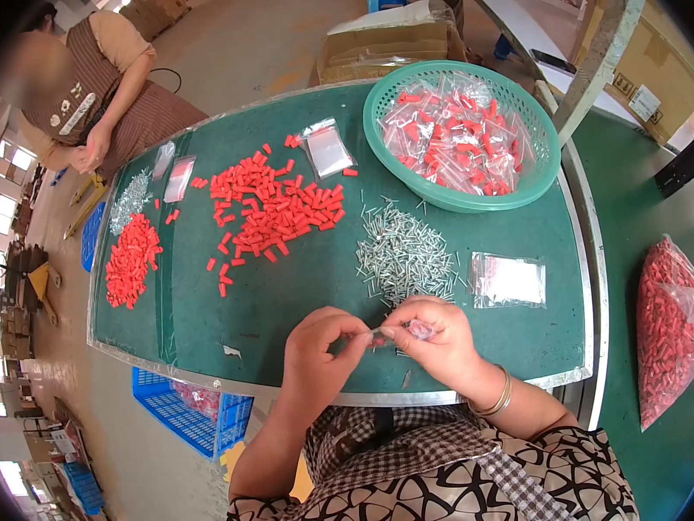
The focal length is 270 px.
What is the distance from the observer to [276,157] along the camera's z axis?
1.478 ft

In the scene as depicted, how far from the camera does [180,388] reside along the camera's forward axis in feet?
3.659

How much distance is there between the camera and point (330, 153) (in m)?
0.408

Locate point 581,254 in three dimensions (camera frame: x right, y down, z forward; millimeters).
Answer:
(377, -15, 304)

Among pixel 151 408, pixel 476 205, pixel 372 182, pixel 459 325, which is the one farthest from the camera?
pixel 151 408

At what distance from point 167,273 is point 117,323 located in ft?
0.758

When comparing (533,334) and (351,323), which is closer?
(351,323)

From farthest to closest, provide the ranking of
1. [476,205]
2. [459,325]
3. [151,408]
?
1. [151,408]
2. [476,205]
3. [459,325]

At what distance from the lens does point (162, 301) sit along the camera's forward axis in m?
0.429

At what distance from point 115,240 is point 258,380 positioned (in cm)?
55.3

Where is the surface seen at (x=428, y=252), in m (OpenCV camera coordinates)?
(0.107, -0.011, 0.341)

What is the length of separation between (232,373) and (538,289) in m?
0.477

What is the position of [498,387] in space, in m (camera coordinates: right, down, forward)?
(0.167, 0.139, 0.235)

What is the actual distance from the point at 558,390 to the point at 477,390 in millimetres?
328

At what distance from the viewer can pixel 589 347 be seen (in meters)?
0.267

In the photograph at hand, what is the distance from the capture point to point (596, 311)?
0.904ft

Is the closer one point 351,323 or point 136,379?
point 351,323

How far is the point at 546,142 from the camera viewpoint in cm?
26.9

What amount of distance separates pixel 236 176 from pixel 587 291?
62.9 cm

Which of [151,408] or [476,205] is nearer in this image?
[476,205]

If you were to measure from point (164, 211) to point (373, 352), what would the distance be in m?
0.518

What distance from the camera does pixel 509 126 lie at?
1.054 feet

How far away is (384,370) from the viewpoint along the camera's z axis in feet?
1.087
